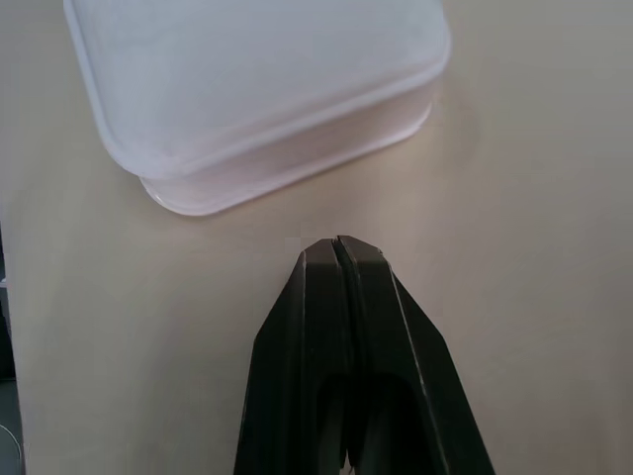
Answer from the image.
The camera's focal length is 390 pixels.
[request] Which has the larger distance to the camera, pixel (x=349, y=312) or pixel (x=334, y=160)?
[reply] pixel (x=334, y=160)
[request] Tell me: pixel (x=346, y=207) or pixel (x=372, y=273), which is nearer the camera?
[reply] pixel (x=372, y=273)
[request] What's the range from the camera to pixel (x=281, y=130)? Answer in mm.
[reply] 92 mm
